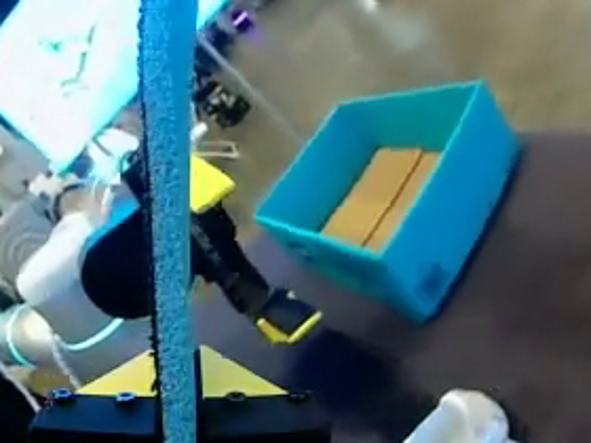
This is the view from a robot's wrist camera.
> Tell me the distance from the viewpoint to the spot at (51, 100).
Roughly 159.9 centimeters
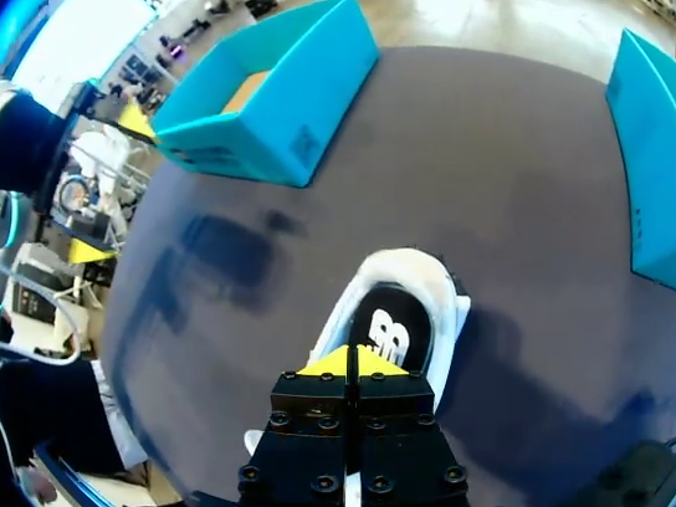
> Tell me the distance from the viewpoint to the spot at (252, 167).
Roughly 32.4 centimeters
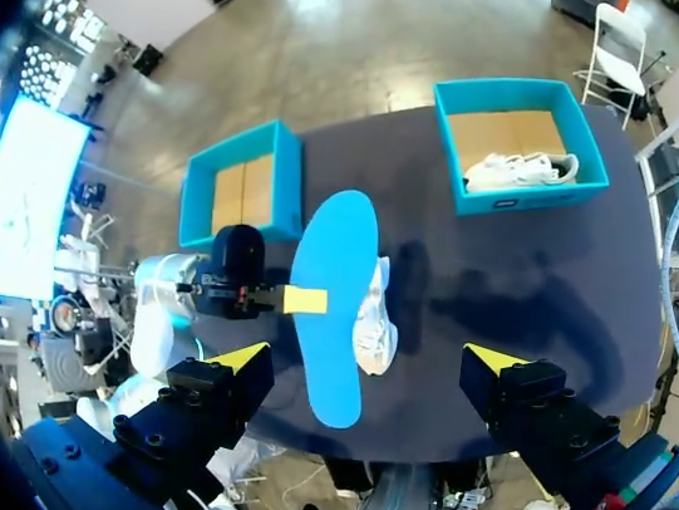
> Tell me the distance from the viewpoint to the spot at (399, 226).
Roughly 62.6 centimeters
